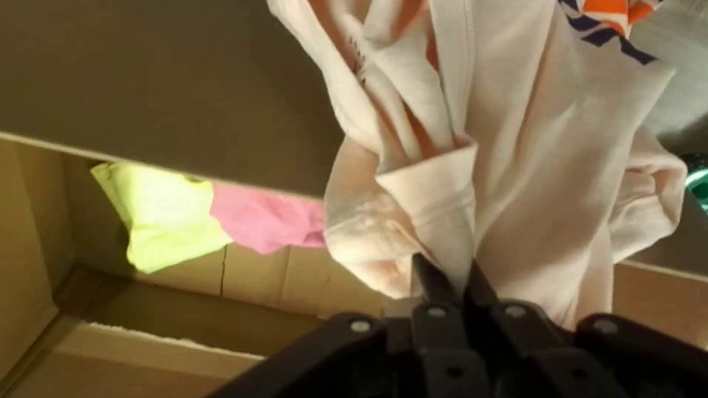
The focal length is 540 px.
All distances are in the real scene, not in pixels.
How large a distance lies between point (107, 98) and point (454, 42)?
178mm

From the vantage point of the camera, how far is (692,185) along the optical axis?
1.601 feet

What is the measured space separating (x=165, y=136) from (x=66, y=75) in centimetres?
7.0

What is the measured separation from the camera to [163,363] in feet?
1.750

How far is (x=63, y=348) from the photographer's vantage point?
52.5 cm

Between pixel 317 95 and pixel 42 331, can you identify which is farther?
pixel 42 331

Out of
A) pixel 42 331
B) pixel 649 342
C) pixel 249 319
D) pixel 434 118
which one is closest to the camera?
pixel 649 342

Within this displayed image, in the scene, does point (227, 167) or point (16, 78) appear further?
point (16, 78)

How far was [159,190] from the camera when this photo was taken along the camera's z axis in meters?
0.544

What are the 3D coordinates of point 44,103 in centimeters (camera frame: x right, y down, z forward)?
(-13.9, -4.3, 24.4)

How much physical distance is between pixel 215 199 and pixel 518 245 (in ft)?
1.242

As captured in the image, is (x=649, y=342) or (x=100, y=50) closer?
(x=649, y=342)

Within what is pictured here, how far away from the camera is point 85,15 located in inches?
13.12

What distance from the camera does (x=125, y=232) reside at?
597mm

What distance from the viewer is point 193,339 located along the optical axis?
58.2 cm

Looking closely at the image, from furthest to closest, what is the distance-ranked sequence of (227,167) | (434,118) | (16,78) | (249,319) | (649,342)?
(249,319)
(16,78)
(227,167)
(434,118)
(649,342)

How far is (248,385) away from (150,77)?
0.227m

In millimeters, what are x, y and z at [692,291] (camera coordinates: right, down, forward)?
(163, 45, 263)

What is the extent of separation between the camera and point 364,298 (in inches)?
24.48

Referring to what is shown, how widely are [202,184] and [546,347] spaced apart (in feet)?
1.524

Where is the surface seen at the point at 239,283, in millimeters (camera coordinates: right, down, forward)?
(-133, 98, 625)

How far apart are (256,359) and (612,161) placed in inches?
17.98

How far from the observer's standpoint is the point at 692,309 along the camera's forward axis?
0.871ft
